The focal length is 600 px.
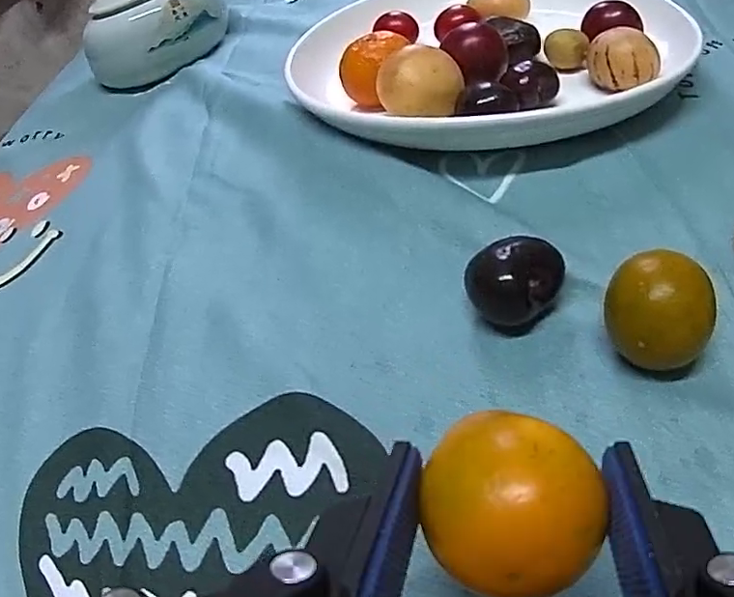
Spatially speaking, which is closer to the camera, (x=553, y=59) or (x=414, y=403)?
(x=414, y=403)

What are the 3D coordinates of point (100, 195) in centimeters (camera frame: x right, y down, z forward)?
(-16.7, -6.1, 33.7)

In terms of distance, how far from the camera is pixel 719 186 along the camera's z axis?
232 mm

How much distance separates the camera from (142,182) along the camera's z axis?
33.5 centimetres

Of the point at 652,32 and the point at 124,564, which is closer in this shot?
the point at 124,564

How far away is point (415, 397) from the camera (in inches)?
7.62

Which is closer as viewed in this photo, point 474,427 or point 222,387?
point 474,427

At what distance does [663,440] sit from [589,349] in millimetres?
43

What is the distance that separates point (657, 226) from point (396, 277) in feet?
0.362

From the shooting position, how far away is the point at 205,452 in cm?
19.4

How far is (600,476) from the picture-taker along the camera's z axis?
107mm

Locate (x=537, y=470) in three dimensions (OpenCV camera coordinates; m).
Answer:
(0.030, 0.031, 0.101)

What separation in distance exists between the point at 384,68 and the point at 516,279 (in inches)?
5.94

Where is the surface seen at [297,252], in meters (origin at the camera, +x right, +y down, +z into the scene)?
(-0.031, -0.020, 0.259)

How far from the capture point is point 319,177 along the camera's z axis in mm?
295

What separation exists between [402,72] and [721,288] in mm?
182

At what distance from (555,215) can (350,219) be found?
91 millimetres

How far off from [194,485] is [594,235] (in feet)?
0.589

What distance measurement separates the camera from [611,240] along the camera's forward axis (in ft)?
0.734

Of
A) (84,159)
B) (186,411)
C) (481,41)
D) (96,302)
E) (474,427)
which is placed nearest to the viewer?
(474,427)

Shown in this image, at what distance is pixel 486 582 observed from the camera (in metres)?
0.101

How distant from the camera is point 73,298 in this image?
27.2cm

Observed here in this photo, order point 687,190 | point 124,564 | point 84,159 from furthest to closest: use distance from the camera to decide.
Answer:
point 84,159 → point 687,190 → point 124,564
